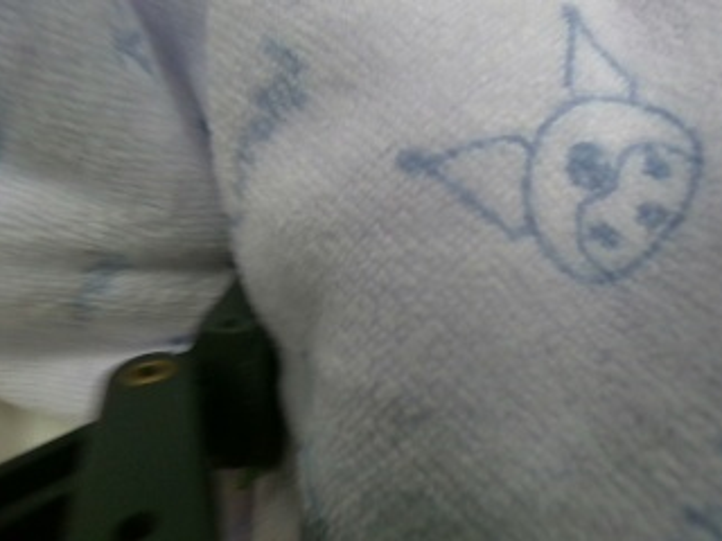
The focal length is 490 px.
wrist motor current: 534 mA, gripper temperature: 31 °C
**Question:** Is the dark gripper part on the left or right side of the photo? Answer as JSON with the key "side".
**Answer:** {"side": "left"}

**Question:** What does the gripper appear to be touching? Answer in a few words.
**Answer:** Pale, soft fabric

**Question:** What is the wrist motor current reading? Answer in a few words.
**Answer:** 534 mA

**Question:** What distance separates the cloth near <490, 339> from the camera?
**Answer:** Around 6.1 cm

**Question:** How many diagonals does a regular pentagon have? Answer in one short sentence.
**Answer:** A regular pentagon has five diagonals.

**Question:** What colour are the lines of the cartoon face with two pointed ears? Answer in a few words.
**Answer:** Blue

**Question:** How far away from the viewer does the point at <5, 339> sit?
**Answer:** Around 10.5 cm

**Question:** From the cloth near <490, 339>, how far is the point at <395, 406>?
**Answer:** Around 1.5 cm

